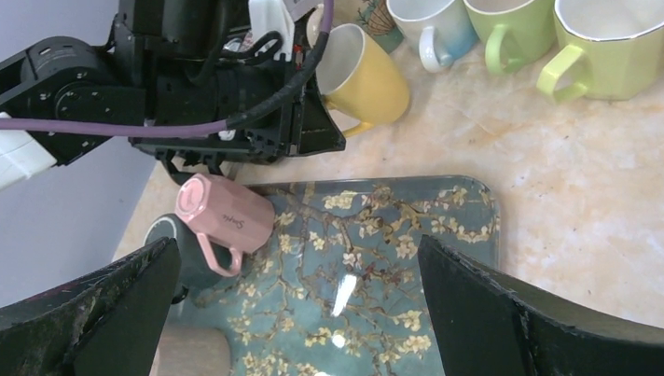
* **the tipped pink mug at (226, 212) distance from viewpoint:** 47.2 cm
* **distance from the point at (502, 168) to the tipped pink mug at (226, 212):** 30.6 cm
* **closer one (the point at (630, 225), the point at (348, 68)):** the point at (630, 225)
* **the point at (488, 321) vs the point at (158, 274) nearer:** the point at (488, 321)
* **closest to lens, the point at (502, 168) or the point at (228, 319):** the point at (502, 168)
* **the point at (307, 121) camera range:** 38.3 cm
